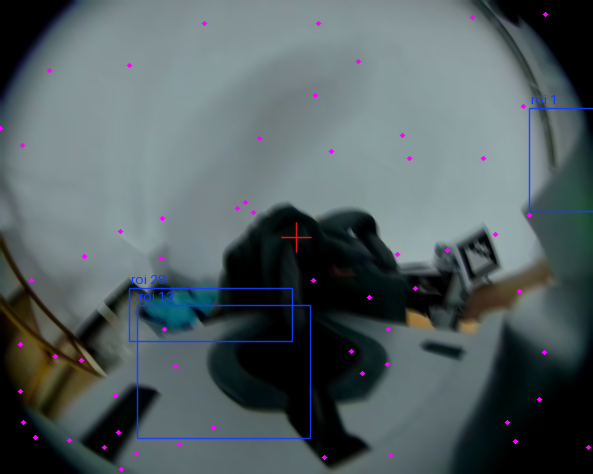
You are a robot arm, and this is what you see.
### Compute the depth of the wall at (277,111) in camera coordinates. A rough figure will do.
Approx. 0.29 metres.

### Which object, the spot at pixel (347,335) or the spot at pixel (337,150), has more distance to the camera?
The spot at pixel (337,150).

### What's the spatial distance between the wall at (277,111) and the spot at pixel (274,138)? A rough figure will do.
Approx. 0.07 metres.

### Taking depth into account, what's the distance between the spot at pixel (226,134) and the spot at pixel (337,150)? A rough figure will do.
Approx. 0.31 metres.

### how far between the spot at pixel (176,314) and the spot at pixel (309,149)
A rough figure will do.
Approx. 0.64 metres.

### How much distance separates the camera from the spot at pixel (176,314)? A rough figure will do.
Approx. 0.33 metres.

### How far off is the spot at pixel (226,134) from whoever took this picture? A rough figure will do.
Approx. 0.31 metres.

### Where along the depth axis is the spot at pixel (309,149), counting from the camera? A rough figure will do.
Approx. 0.33 metres.

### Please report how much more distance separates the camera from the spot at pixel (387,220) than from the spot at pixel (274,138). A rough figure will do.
Approx. 0.09 metres.

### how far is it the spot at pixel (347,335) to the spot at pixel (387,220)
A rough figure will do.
Approx. 0.46 metres.

